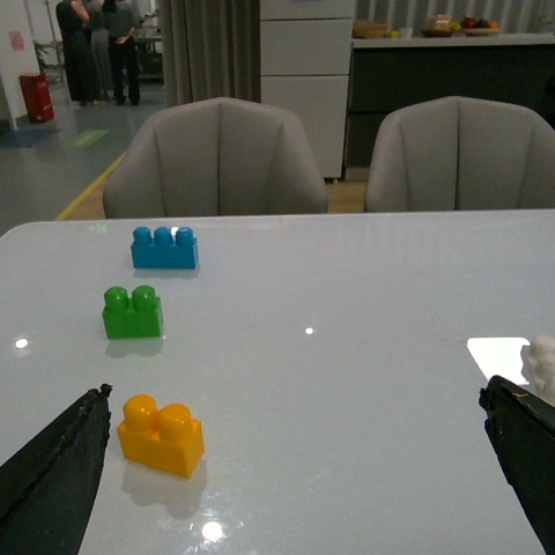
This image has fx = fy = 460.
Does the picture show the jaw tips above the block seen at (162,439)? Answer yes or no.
yes
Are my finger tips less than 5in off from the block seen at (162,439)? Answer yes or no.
no
